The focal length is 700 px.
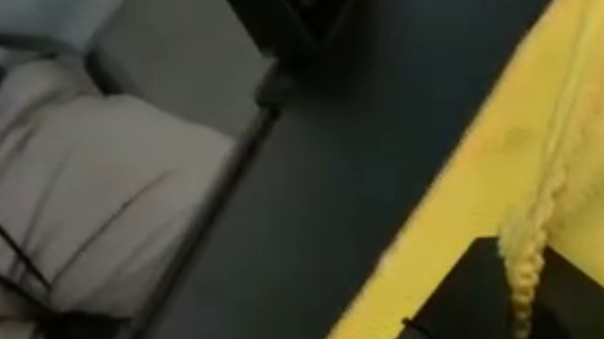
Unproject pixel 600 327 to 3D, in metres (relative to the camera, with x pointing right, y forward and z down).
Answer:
(0.031, 0.069, 0.017)

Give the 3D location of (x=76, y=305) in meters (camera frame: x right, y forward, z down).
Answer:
(-0.218, 0.752, 0.135)

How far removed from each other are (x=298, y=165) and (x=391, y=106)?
4.1 centimetres

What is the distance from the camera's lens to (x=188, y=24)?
195.5 centimetres

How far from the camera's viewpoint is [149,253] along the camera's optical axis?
2.380ft

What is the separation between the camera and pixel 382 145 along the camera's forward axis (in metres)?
0.25

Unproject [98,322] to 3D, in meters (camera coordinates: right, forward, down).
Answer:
(-0.197, 0.749, 0.152)

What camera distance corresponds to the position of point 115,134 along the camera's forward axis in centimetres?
77.8

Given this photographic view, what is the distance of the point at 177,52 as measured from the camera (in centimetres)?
189.5

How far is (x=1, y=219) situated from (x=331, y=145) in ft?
1.91

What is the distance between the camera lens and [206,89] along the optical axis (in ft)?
5.72

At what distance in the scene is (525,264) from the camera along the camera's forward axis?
0.09m

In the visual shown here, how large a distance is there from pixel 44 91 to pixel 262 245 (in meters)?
0.64

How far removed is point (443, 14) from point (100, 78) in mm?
721

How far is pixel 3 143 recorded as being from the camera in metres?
0.79

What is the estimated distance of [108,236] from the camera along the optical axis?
2.414ft
